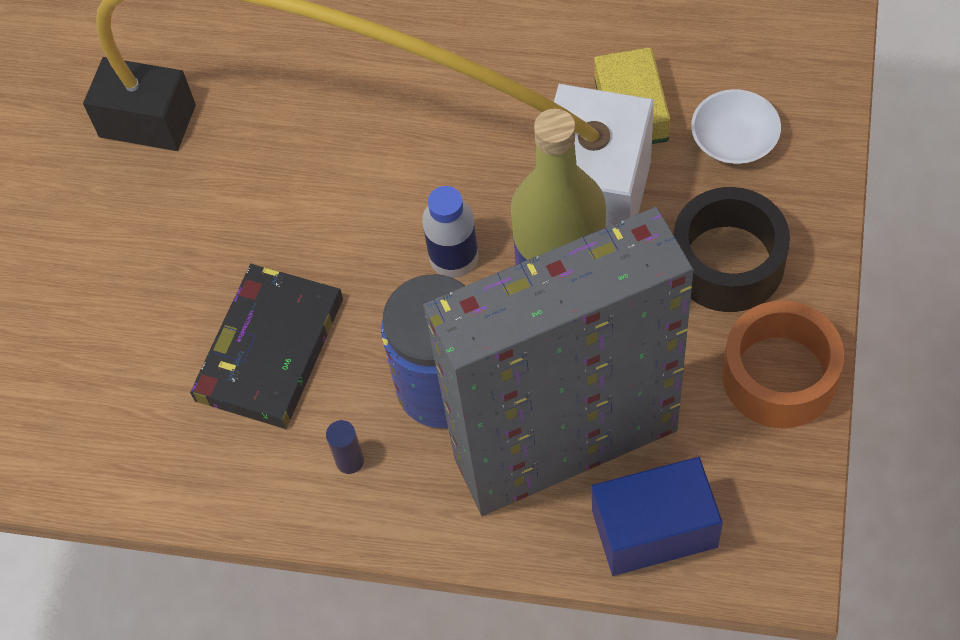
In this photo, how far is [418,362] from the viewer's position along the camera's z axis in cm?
133.6

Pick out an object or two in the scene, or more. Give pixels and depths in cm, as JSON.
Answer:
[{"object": "box", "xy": [563, 359], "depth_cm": 121.3}]

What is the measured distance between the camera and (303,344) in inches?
57.85

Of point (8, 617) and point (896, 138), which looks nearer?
point (8, 617)

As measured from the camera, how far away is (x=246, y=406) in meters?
1.445

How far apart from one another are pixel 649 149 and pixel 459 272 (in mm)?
207

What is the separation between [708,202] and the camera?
1478 mm

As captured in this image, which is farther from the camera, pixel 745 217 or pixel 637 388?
pixel 745 217

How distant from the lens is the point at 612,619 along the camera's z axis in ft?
6.810

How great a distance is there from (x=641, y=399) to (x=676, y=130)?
34.4cm

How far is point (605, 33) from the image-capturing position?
1.631 meters

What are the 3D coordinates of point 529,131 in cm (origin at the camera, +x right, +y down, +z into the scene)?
(4.7, -18.0, 158.4)

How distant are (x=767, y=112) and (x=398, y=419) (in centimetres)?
45.4

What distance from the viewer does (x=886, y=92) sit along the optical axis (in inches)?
95.04

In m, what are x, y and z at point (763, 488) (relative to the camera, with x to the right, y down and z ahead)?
(0.239, 0.142, 1.401)

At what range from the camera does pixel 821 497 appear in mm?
1394

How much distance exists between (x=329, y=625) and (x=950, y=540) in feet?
2.596

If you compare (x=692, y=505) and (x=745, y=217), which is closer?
(x=692, y=505)
